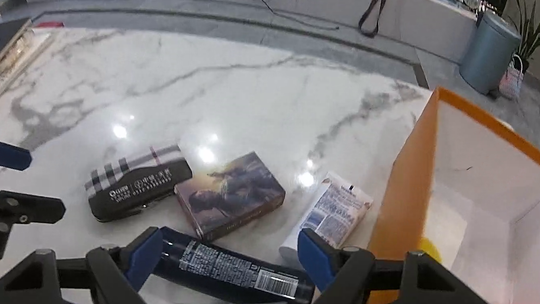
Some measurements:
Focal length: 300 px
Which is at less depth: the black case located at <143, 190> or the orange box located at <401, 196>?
orange box
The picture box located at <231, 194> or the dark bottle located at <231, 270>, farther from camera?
picture box
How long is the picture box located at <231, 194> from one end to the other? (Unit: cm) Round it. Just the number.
9
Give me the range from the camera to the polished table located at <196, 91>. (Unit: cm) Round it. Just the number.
40
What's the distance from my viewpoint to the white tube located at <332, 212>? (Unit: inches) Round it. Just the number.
10
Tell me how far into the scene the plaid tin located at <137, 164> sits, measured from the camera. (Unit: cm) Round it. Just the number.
29
